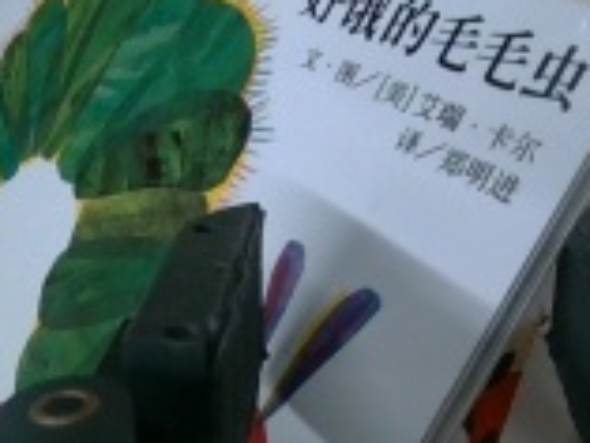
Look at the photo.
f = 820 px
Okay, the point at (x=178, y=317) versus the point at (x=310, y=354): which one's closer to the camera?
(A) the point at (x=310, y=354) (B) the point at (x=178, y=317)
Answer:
(B) the point at (x=178, y=317)
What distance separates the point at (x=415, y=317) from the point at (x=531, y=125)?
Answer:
2.5 cm
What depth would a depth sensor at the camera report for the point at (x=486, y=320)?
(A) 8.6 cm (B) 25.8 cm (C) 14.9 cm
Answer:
(A) 8.6 cm
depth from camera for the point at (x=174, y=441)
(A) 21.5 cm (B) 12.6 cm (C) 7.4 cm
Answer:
(C) 7.4 cm
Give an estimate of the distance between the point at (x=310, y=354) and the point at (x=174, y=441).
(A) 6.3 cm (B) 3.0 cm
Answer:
(B) 3.0 cm
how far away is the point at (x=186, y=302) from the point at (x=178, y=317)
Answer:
0.3 cm
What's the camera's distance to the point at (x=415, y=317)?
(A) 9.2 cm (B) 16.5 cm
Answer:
(A) 9.2 cm
